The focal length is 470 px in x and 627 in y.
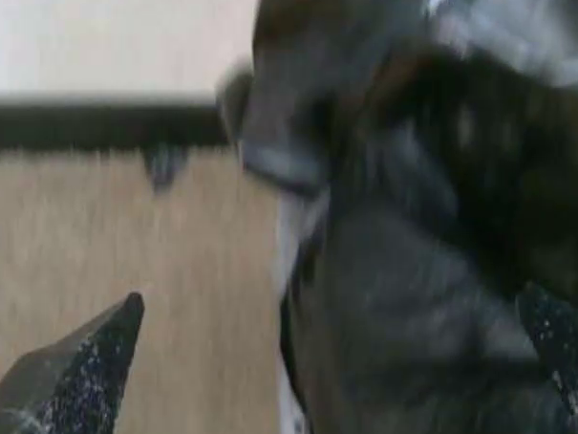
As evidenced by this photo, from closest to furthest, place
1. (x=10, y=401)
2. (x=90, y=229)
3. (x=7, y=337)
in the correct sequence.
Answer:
(x=10, y=401)
(x=7, y=337)
(x=90, y=229)

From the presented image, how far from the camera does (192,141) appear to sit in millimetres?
532

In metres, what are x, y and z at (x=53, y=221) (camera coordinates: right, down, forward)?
(-0.237, 0.004, 0.470)

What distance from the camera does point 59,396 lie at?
0.086 meters

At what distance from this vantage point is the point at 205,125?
52.5 cm

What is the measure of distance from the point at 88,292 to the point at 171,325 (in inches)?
3.27

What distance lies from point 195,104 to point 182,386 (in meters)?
0.227

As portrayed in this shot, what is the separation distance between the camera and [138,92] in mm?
489

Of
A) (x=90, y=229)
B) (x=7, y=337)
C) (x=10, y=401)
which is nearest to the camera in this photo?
(x=10, y=401)

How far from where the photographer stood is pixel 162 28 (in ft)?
1.480

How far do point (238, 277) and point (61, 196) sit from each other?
195mm

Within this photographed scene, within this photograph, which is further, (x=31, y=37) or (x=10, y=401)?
(x=31, y=37)

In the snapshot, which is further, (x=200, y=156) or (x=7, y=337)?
(x=200, y=156)

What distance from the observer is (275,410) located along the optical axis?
41.3 centimetres

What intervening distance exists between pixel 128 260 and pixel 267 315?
0.145m

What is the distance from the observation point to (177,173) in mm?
521

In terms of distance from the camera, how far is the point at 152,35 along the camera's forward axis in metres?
0.455

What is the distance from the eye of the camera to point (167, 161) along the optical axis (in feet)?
1.719

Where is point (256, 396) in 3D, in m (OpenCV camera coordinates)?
(-0.030, 0.122, 0.416)

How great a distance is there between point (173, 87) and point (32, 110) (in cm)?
14.2

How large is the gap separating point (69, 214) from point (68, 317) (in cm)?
9.0

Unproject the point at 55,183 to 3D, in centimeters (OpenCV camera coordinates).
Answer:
(-24.5, -2.6, 49.2)
